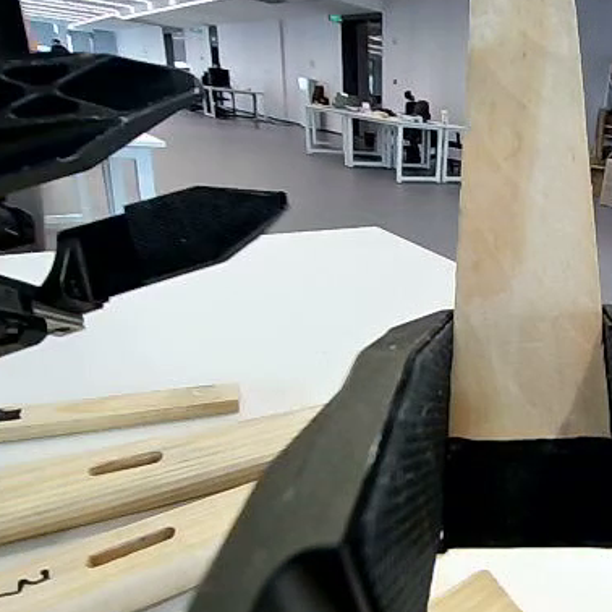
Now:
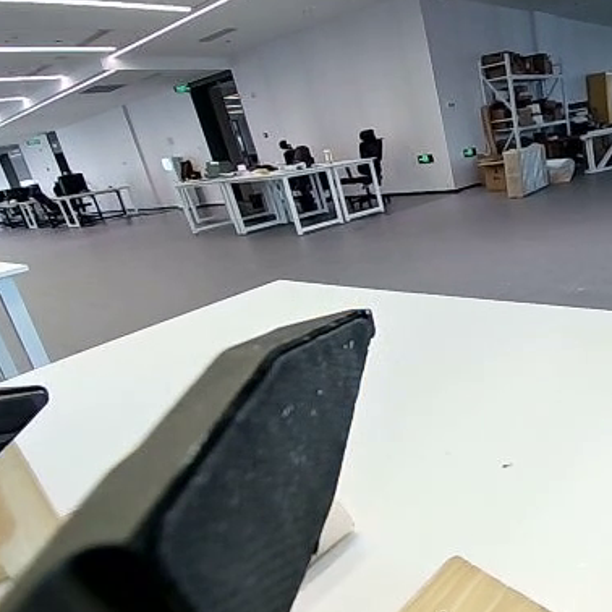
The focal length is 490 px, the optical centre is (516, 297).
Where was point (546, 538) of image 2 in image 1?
[569, 581]
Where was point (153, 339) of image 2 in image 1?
[254, 251]
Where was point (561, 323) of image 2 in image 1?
out of view
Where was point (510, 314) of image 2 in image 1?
hidden
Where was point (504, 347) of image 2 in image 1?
hidden
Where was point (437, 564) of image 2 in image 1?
[462, 566]
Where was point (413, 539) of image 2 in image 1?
hidden
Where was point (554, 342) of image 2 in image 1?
out of view
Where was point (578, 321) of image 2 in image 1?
out of view
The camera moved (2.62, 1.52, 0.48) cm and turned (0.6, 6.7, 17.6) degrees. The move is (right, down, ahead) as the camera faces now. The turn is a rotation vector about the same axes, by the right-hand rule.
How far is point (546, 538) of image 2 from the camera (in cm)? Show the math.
In image 1: (569, 581)
Lens distortion: small
Without the rotation = (569, 581) rotated by (-0.6, -6.7, -17.6) degrees = (596, 563)
Disparity in x = 596 − 546 = 50 px
Pixels from centre = 596 − 516 = 80 px
Depth = (focal length × move right − pixels from centre × move ahead) / disparity = (490 × 2.62 − 80 × 0.48) / 50 = (1283.8 − 38.4) / 50 = 1245.4 / 50 = 24.9 cm
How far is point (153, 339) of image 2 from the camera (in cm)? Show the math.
In image 1: (254, 251)
Lens distortion: small
Without the rotation = (254, 251) rotated by (-0.6, -6.7, -17.6) degrees = (175, 349)
Disparity in x = 175 − 153 = 22 px
Pixels from centre = 175 − 516 = -341 px
Depth = (focal length × move right − pixels from centre × move ahead) / disparity = (490 × 2.62 − (-341) × 0.48) / 22 = (1283.8 − (-163.68)) / 22 = 1447.48 / 22 = 65.8 cm
